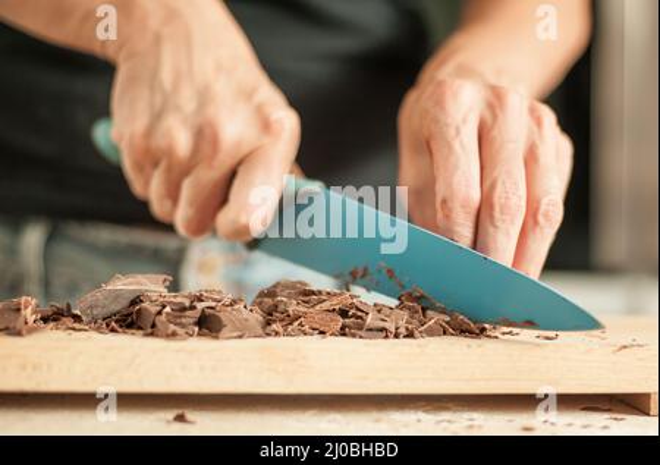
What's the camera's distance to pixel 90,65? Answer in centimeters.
approximately 84.8 centimeters
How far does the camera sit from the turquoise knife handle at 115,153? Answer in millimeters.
approximately 772 millimeters
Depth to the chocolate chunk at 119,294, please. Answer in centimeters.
approximately 64.6 centimeters
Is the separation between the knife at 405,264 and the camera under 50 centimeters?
no
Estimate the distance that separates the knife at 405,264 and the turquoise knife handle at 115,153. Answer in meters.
approximately 0.196 meters
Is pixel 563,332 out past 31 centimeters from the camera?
yes
